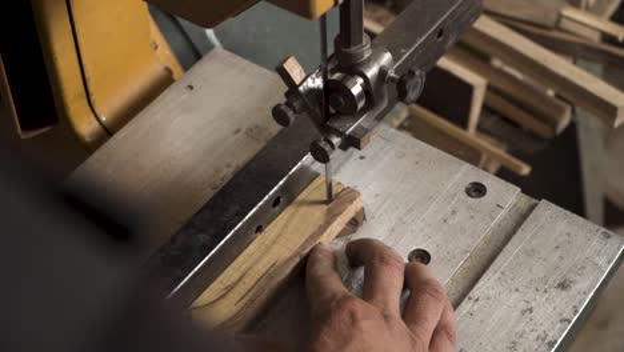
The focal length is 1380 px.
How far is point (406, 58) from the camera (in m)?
1.197
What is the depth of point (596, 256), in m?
1.243
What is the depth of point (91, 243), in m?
0.763
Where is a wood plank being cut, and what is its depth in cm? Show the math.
Position in the image: (275, 256)
Opposite edges: (203, 324), (351, 188)
Apparent size = √((351 - 203)² + (324 - 188)²) = 201 px
Actual size ≈ 18.0 cm
Depth = focal length × actual size / apparent size = 1380 × 18.0 / 201 = 123.6 cm
